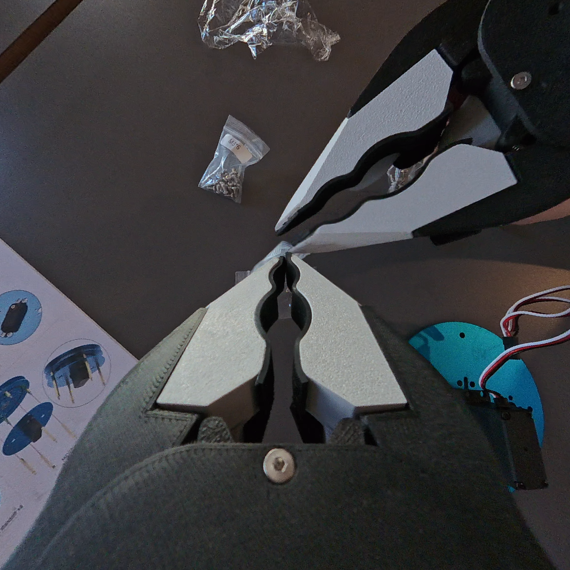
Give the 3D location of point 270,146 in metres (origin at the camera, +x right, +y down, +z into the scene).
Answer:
(-0.013, -0.123, 0.232)

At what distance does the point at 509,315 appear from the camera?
16.5 centimetres

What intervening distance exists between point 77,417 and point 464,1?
30.6 centimetres

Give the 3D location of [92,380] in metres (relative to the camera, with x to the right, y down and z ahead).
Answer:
(-0.137, 0.067, 0.190)

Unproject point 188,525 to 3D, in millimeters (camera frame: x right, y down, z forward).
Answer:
(-16, 39, 44)

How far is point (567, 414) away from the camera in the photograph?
0.655 ft

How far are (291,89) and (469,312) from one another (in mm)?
252

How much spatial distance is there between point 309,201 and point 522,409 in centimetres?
17.5

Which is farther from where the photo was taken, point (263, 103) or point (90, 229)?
point (263, 103)

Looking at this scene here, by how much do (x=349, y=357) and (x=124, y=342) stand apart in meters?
0.18

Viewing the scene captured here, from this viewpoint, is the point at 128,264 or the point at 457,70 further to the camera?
the point at 128,264

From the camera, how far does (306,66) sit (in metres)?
0.25

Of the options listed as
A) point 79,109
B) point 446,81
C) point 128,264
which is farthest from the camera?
point 79,109

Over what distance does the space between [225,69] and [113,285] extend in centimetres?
22.1

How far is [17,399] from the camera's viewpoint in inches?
7.30

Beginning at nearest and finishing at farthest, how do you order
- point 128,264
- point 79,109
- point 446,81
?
point 446,81 < point 128,264 < point 79,109

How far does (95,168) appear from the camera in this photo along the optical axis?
0.22 meters

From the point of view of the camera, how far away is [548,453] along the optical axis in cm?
19.4

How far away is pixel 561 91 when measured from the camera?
9.1 centimetres

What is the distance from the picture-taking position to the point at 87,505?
0.151 ft

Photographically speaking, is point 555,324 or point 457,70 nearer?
point 457,70

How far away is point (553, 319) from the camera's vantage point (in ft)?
0.70

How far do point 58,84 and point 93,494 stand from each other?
33.2cm
